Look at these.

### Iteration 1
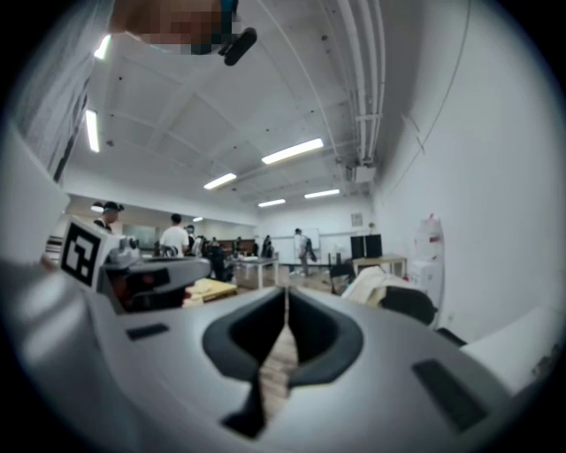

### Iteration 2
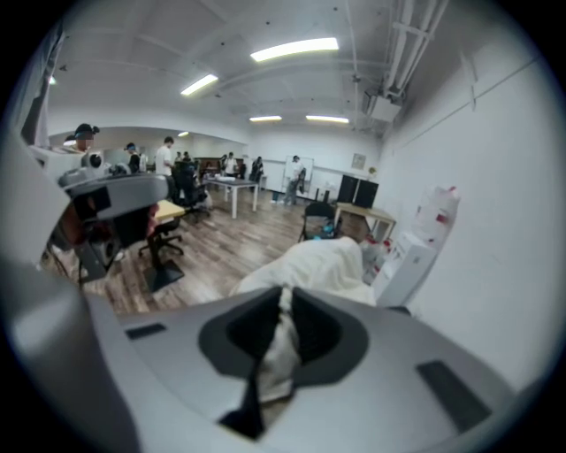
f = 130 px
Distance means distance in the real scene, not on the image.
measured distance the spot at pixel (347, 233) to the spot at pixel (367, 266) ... 4.7 feet
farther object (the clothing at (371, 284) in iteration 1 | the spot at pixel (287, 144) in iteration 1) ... The spot at pixel (287, 144) in iteration 1
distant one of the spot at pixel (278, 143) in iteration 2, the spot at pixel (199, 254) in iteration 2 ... The spot at pixel (278, 143) in iteration 2
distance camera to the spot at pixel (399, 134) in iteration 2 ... 7.0 feet
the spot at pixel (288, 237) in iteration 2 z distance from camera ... 8.2 feet
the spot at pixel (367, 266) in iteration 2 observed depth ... 5.5 feet
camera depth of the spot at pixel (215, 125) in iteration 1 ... 7.8 feet
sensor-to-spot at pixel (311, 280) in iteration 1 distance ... 12.5 feet
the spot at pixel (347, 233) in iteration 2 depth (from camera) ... 9.9 feet
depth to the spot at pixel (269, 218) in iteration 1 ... 23.6 feet
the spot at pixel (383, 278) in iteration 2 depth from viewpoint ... 3.6 feet
